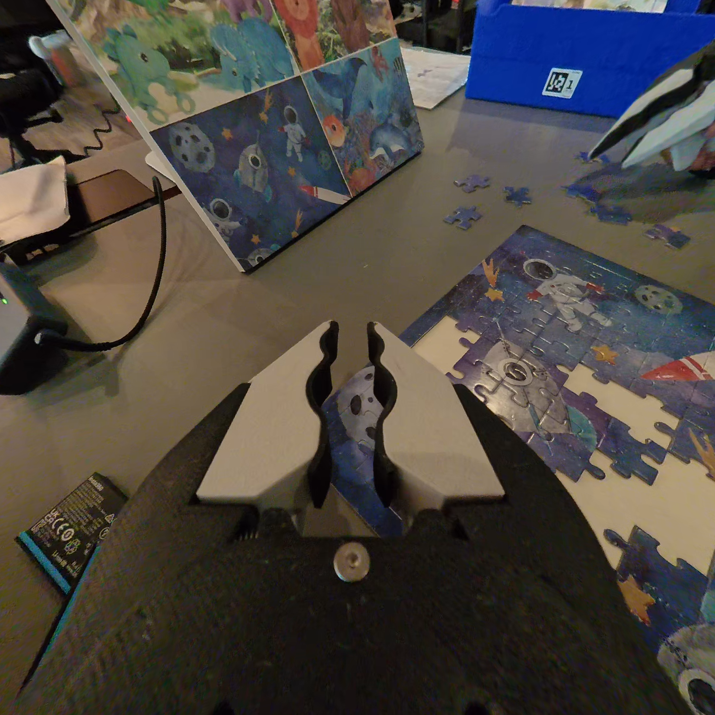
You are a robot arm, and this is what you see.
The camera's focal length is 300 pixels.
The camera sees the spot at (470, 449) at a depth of 7.5 cm.
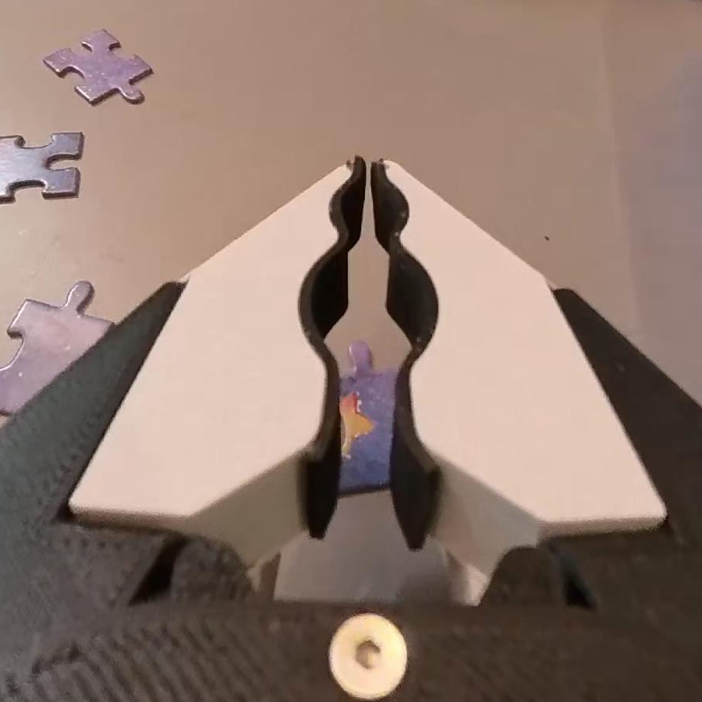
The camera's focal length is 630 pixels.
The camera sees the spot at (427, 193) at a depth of 11.4 cm.
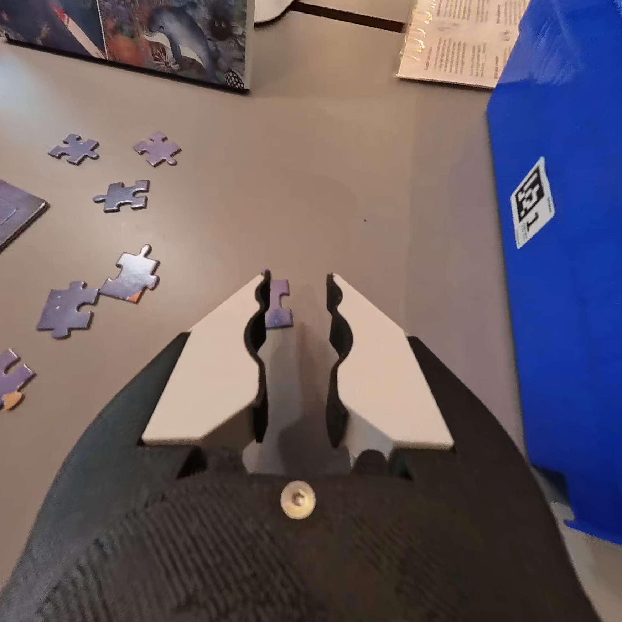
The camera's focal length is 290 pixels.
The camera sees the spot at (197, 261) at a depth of 18.6 cm.
